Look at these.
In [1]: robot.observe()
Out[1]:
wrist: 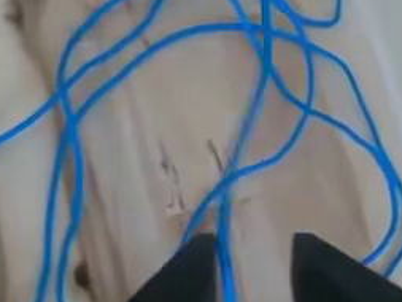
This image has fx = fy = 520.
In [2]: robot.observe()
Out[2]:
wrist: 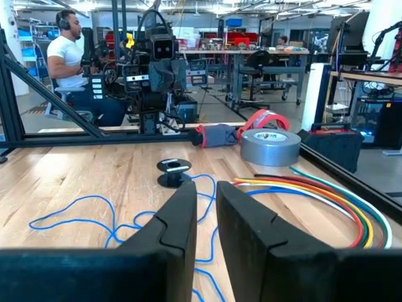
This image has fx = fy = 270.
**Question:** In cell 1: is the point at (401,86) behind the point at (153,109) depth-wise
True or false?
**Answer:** true

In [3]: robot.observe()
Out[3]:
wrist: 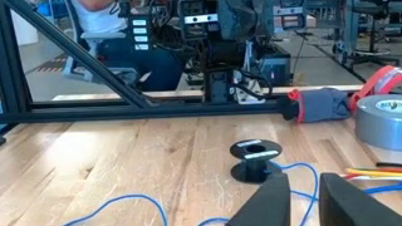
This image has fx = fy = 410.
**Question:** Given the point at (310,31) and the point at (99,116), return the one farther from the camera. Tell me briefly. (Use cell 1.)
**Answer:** Farther: the point at (310,31)

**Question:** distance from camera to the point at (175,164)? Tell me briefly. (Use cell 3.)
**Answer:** It's about 54.5 cm away.

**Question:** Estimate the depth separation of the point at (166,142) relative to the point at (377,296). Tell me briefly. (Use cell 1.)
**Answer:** I'd say 14.6 cm.

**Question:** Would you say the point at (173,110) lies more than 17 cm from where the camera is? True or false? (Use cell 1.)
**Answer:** true

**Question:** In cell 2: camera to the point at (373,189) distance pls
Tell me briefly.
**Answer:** That's 48.1 cm.

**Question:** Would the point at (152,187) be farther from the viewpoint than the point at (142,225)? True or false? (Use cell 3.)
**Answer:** true

